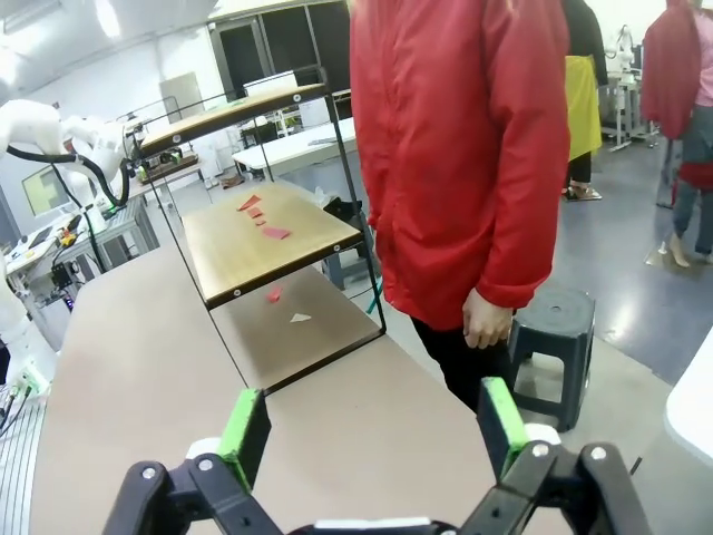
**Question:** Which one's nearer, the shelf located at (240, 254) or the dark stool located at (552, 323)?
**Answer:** The shelf is closer.

